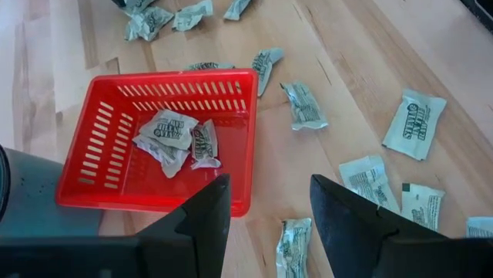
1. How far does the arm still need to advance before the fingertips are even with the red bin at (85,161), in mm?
93
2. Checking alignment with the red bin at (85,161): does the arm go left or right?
left
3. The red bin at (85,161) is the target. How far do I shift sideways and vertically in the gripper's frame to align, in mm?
left 149, down 32
